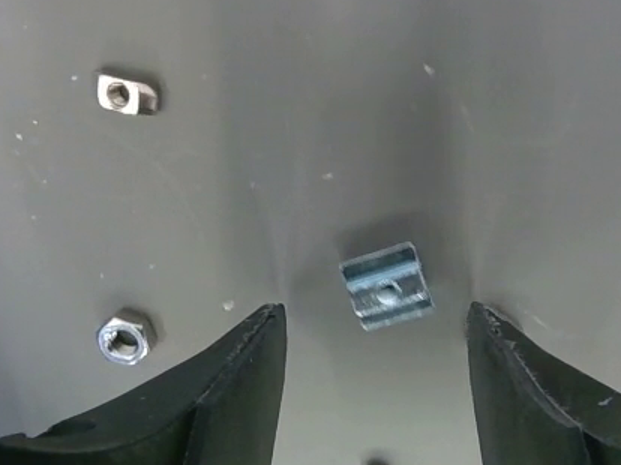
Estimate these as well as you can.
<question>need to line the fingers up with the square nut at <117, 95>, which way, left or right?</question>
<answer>Left for the square nut at <117, 95>.</answer>
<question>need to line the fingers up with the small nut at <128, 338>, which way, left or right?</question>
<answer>Left for the small nut at <128, 338>.</answer>
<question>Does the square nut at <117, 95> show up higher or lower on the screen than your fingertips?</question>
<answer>In the photo, the square nut at <117, 95> appears higher than the fingertips.</answer>
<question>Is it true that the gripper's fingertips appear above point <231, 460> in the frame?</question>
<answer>Yes.</answer>
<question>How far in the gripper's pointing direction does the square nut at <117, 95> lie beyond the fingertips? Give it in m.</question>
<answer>0.032 meters along the approach axis.</answer>
